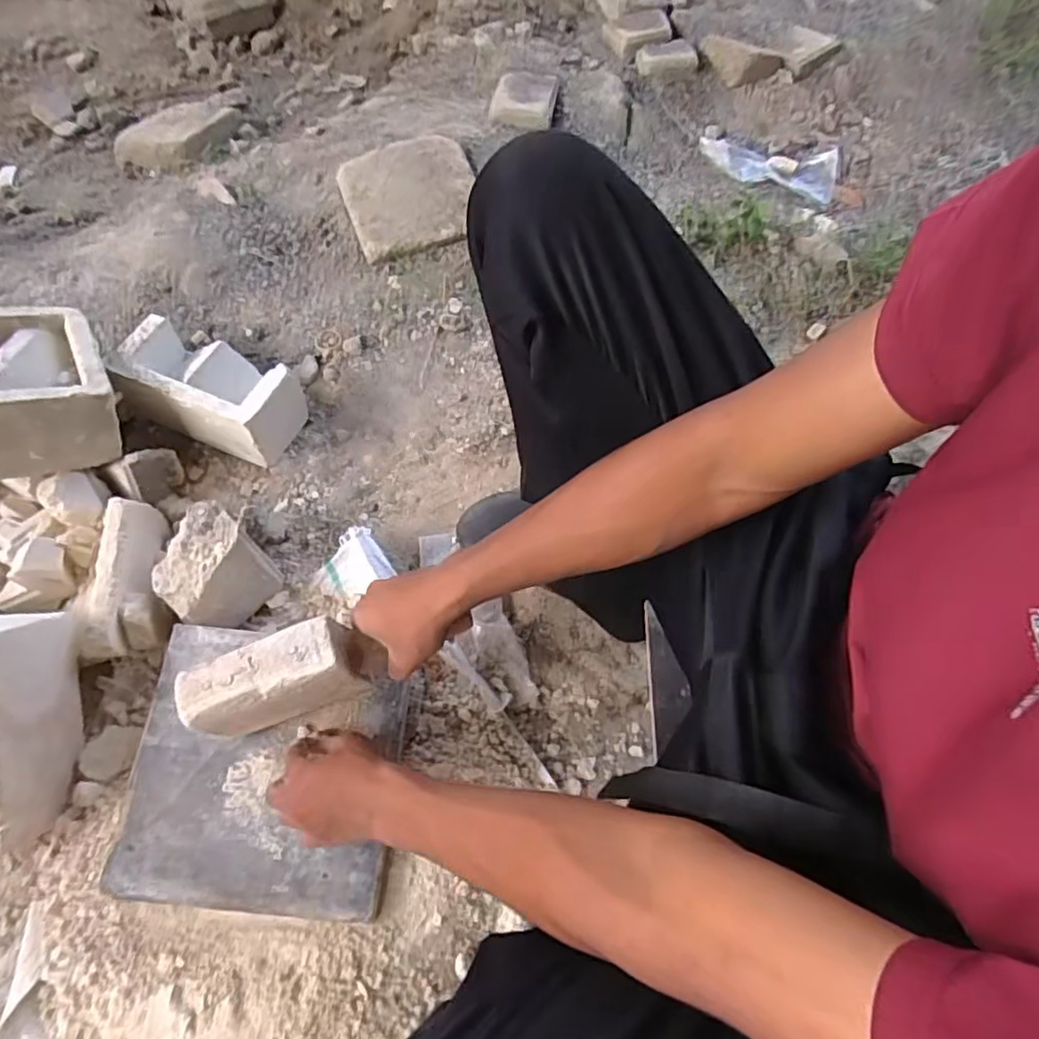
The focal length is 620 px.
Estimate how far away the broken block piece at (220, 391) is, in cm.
78.9
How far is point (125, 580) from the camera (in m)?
0.652
